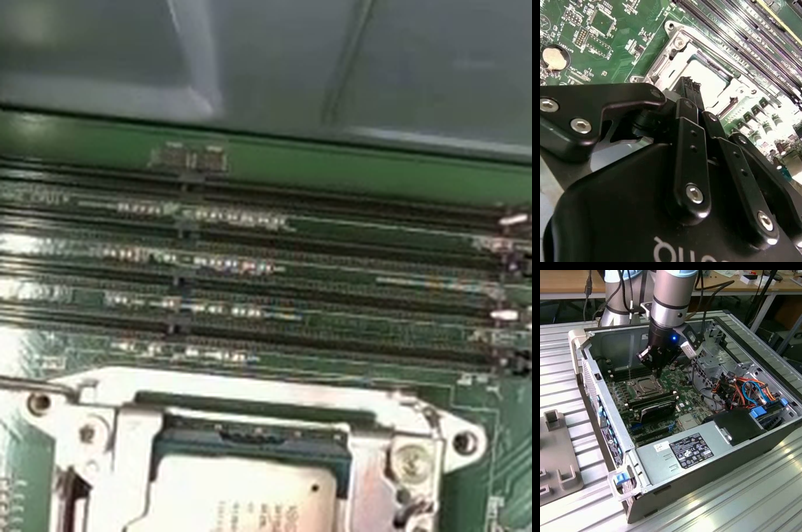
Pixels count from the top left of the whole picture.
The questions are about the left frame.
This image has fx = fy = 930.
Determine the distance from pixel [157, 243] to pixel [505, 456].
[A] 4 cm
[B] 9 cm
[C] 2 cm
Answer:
B
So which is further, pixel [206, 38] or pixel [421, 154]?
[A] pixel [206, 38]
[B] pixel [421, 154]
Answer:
B
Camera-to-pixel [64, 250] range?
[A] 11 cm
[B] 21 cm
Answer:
B
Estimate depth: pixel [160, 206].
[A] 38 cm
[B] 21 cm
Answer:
B
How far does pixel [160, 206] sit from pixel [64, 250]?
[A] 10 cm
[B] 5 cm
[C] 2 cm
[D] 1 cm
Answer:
C
